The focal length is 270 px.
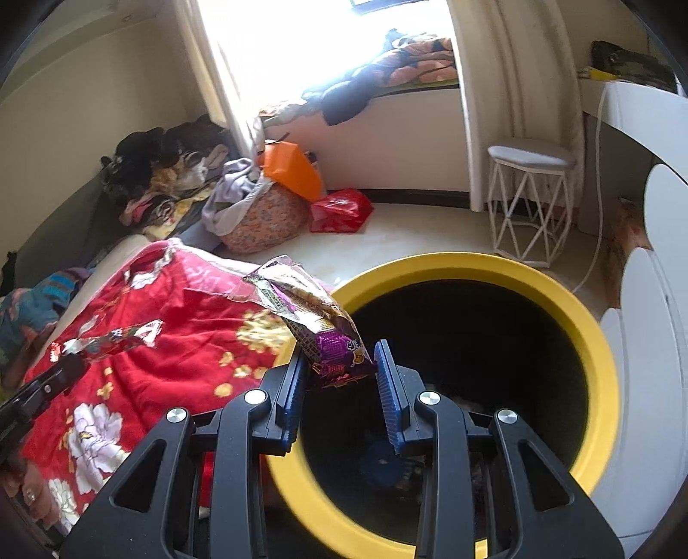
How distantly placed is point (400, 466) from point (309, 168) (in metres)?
1.504

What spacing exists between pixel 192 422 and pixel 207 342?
0.254 m

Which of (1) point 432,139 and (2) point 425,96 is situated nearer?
(2) point 425,96

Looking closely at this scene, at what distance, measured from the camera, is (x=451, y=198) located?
4.261 ft

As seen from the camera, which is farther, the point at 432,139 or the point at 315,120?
the point at 315,120

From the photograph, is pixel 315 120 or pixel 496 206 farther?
pixel 315 120

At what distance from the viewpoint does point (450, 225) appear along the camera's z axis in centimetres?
121.0

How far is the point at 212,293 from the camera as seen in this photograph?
0.354m

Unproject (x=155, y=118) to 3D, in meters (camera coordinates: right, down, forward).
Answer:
(-1.795, -1.575, 1.674)

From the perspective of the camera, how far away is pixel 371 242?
1291 mm

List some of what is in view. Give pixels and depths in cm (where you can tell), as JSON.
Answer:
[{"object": "purple snack wrapper", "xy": [313, 326], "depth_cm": 10.2}, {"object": "yellow-rimmed trash bin", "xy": [597, 339]}]

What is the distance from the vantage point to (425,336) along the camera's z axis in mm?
279

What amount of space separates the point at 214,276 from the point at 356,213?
43.88 inches

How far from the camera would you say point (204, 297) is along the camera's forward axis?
0.355 m

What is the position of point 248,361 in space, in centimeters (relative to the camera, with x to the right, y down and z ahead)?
(-9.3, 7.8, 24.1)

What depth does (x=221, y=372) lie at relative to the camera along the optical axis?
238 millimetres

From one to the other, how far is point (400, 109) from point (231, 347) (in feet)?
4.285

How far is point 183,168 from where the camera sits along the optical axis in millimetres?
1396
